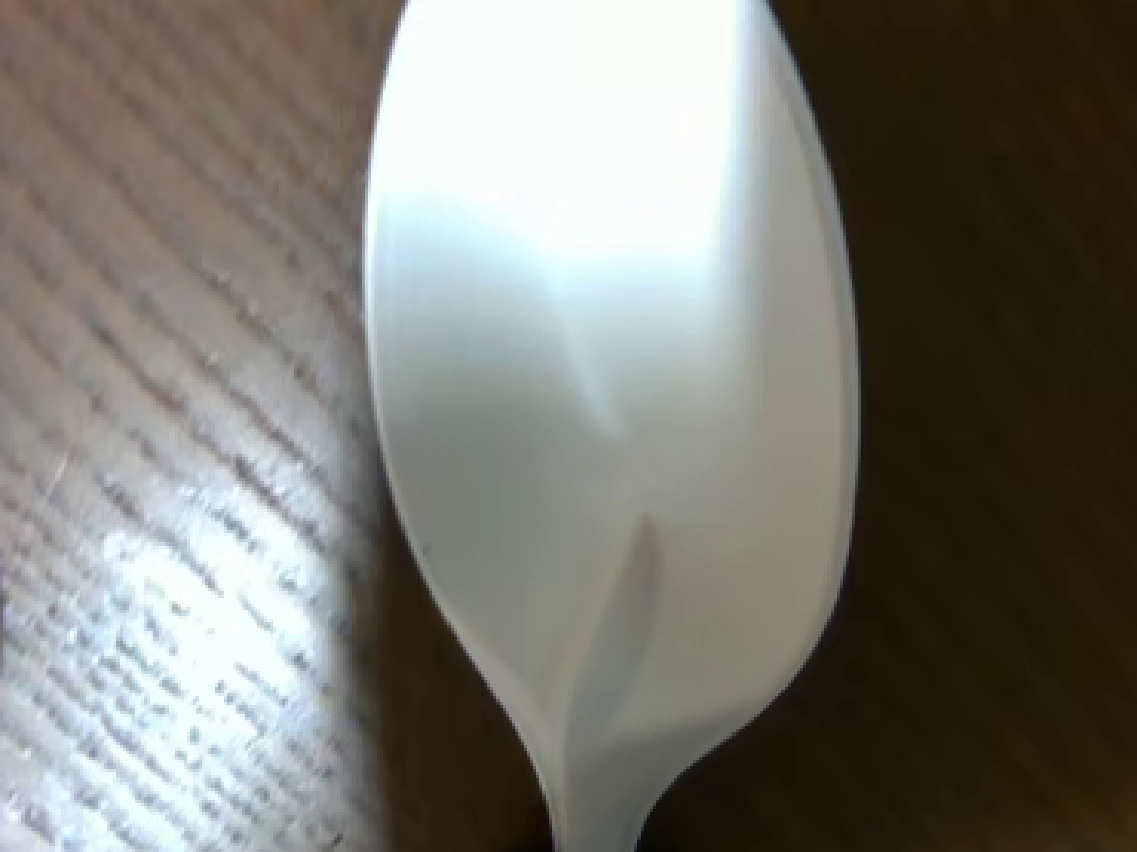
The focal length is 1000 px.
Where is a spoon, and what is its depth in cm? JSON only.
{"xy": [611, 286], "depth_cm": 7.6}
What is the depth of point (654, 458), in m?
0.081
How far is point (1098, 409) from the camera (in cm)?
8.2
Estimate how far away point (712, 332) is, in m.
0.077
